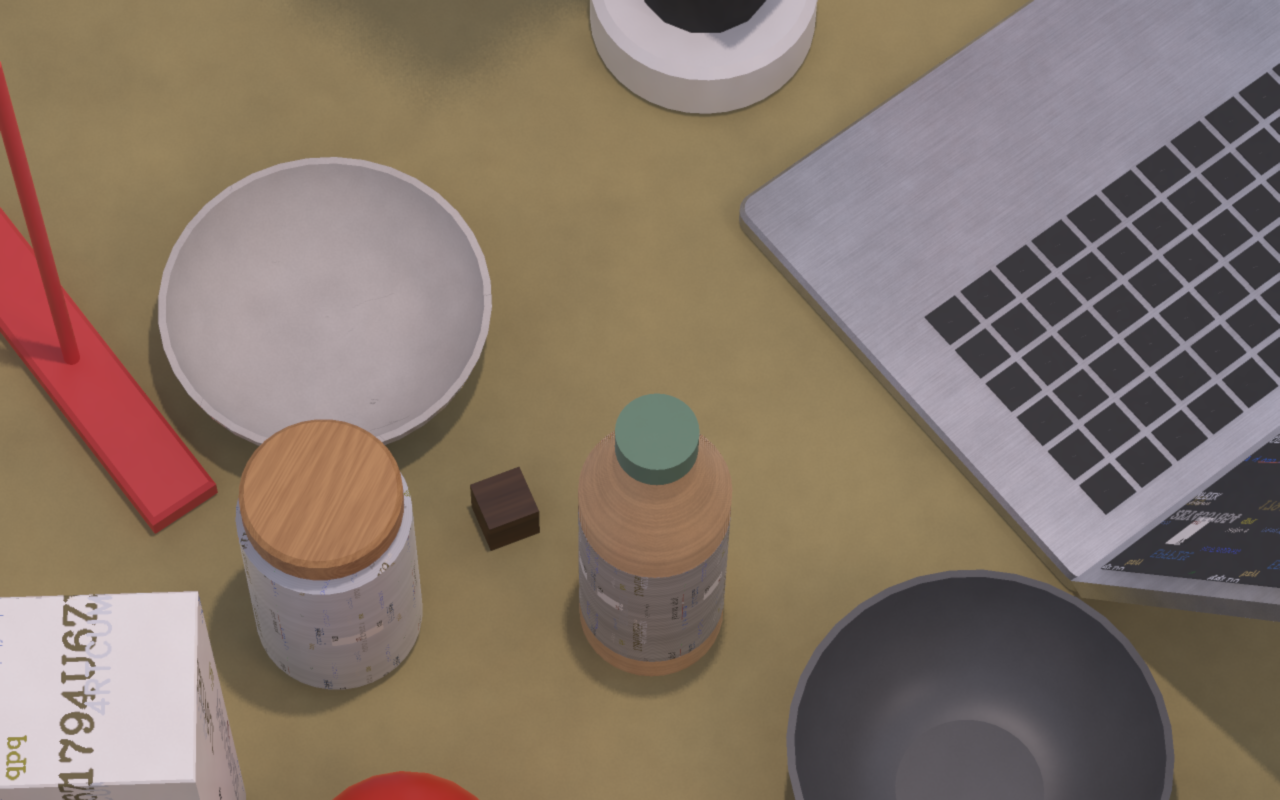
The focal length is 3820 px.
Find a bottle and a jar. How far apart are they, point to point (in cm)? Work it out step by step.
Bottle: at (653, 539), depth ≈ 137.9 cm
Jar: at (330, 554), depth ≈ 137.8 cm
Gap in the image plane ≈ 11.7 cm
Depth gap = 137.9 - 137.8 = 0.1 cm
Straight-line distance = sqrt(gap in the image plane^2 + depth gap^2) = sqrt(11.7^2 + 0.1^2) = 11.7 cm
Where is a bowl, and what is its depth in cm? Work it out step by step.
Pixel: (325, 300)
Edge pixels: (158, 302), (490, 299)
Size in the image = sqrt((490 - 158)^2 + (302 - 299)^2) = 332 px
True size ≈ 13.2 cm
Depth = focal length * true size / size in the image = 3820 * 13.2 / 332 = 151.9 cm
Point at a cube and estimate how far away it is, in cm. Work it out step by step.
Pixel: (505, 508)
Edge pixels: (493, 476), (517, 540)
Size in the image = sqrt((517 - 493)^2 + (540 - 476)^2) = 68 px
True size ≈ 2.7 cm
Depth = focal length * true size / size in the image = 3820 * 2.7 / 68 = 151.7 cm
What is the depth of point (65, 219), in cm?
157.3
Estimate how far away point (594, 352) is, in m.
1.55
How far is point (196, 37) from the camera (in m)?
1.61
